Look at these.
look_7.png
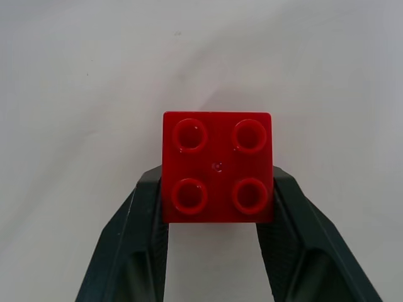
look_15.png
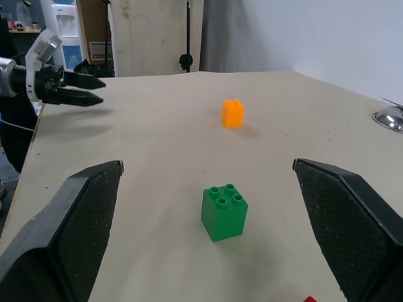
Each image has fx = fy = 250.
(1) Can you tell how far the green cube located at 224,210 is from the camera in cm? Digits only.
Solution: 21.1
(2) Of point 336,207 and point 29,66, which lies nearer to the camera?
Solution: point 336,207
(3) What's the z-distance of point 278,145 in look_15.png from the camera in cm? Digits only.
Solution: 39.4
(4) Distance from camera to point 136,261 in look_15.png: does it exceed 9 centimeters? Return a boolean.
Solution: True
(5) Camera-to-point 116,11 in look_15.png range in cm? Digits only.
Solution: 121.4
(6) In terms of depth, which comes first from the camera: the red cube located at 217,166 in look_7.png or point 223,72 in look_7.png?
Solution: red cube located at 217,166 in look_7.png
